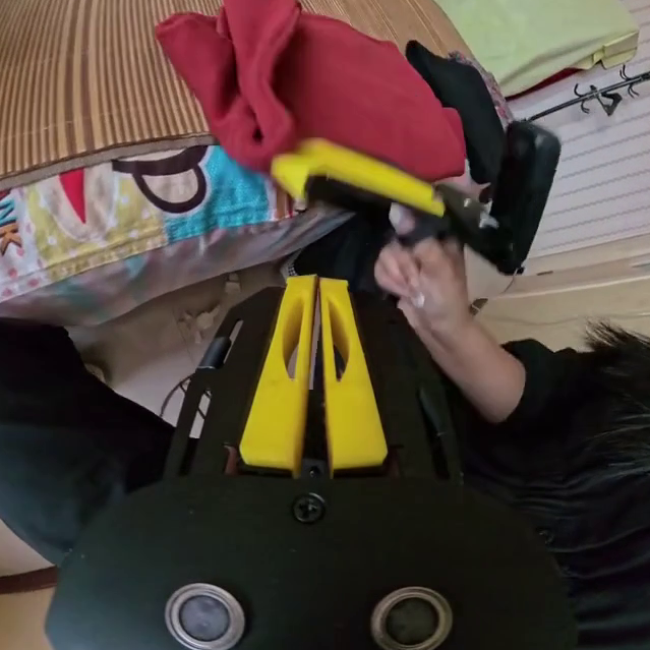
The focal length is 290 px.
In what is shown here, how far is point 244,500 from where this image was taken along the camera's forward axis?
0.051 meters

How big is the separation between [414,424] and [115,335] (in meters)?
0.812

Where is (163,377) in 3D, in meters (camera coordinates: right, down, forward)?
(-0.444, 0.157, 0.722)

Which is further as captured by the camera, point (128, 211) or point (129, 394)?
point (129, 394)

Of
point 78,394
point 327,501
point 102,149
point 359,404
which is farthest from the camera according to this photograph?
point 78,394

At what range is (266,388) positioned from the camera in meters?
0.079

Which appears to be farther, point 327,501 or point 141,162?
point 141,162

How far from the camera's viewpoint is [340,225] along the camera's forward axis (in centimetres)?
43.7

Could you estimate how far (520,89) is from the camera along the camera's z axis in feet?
3.538

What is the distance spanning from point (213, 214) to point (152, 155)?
0.260ft

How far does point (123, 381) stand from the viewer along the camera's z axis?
65.6 centimetres

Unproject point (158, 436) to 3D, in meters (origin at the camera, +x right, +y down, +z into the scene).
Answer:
(-0.172, 0.121, 0.261)

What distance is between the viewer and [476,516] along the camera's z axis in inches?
1.90

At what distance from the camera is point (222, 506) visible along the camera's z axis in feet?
0.164

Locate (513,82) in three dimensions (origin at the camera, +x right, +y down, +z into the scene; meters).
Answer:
(1.113, -1.346, 1.047)

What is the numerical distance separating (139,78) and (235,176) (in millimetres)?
142

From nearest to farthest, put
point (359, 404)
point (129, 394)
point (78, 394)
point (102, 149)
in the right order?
1. point (359, 404)
2. point (102, 149)
3. point (78, 394)
4. point (129, 394)

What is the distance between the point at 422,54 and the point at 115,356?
1058 mm

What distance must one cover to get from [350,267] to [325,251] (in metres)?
0.080

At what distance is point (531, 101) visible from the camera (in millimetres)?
1199

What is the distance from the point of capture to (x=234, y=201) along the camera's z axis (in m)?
0.250

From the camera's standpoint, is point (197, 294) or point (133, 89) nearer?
point (133, 89)

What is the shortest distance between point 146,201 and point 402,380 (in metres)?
0.234
